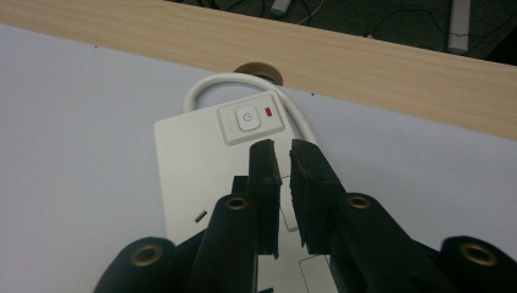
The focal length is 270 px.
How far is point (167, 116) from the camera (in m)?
0.204
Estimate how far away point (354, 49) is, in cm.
25.3
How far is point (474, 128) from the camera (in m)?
0.210
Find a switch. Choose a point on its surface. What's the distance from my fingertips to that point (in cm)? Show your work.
Where the fingertips would meet: pixel (279, 161), depth ≈ 11.2 cm
Switch: pixel (248, 119), depth ≈ 16.7 cm
Ahead = object depth - fingertip depth = 16.7 - 11.2 = 5.5 cm
Right of the fingertips ≈ -1.5 cm
Down from the fingertips ≈ -2.3 cm
Straight-line distance = sqrt(ahead^2 + right^2 + down^2) = sqrt(5.5^2 + (-1.5)^2 + (-2.3)^2) = 6.1 cm
